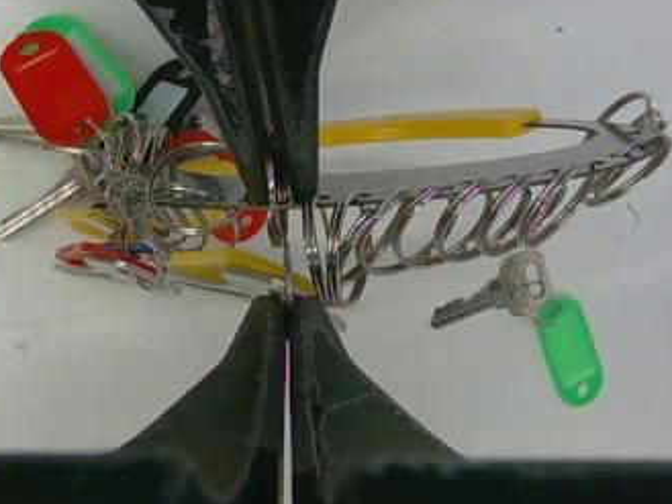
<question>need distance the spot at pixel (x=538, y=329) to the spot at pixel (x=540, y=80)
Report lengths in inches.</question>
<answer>Roughly 3.8in.</answer>
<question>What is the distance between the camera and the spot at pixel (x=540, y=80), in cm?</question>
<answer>It's roughly 30.7cm from the lens.</answer>
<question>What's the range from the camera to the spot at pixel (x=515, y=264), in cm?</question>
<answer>It's roughly 31.3cm from the lens.</answer>
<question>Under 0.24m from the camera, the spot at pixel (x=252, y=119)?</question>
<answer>Yes</answer>
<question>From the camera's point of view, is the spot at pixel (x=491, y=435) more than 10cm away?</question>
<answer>Yes</answer>
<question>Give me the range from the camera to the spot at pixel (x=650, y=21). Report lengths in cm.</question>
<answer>Roughly 32.0cm from the viewpoint.</answer>
